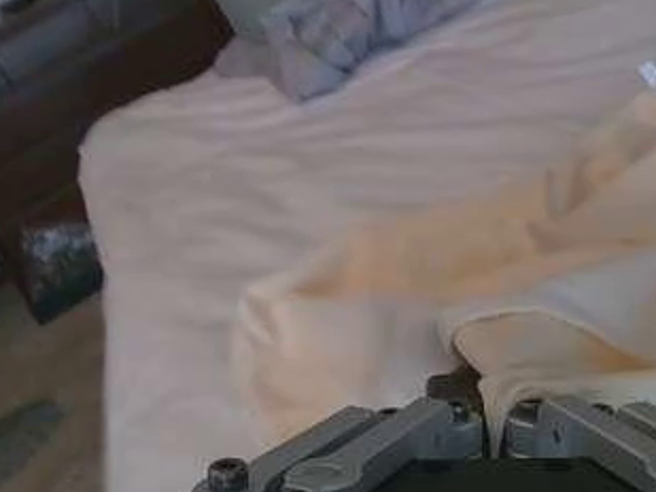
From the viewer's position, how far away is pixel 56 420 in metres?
2.245

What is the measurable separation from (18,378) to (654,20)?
2.284 m

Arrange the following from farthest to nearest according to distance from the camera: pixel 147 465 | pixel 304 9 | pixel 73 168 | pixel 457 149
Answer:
pixel 73 168 > pixel 304 9 > pixel 457 149 > pixel 147 465

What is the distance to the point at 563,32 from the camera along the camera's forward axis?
0.883 meters

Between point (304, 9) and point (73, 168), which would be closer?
point (304, 9)

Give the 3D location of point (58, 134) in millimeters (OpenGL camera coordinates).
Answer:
(-935, 396, -3055)

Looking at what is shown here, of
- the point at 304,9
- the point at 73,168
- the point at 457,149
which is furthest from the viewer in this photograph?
the point at 73,168

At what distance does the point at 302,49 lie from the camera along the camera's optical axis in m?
1.177

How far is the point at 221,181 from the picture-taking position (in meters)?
1.012

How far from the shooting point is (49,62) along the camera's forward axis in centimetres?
297.8

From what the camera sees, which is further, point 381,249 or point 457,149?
point 457,149

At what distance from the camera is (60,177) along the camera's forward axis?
10.152 ft

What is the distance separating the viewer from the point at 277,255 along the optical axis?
0.750m

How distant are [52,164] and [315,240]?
254.1 cm

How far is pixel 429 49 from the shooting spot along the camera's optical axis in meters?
1.093

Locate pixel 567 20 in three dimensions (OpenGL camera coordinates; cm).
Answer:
(26.9, 25.4, -90.3)

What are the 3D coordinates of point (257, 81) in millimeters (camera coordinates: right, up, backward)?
(-116, 280, -1432)

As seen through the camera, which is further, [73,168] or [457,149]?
[73,168]

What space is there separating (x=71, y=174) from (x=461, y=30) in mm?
2289

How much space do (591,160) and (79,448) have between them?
1.758m

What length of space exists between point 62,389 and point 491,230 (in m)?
2.071

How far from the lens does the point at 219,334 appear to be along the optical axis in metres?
0.668

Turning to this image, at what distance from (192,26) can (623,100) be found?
102.10 inches
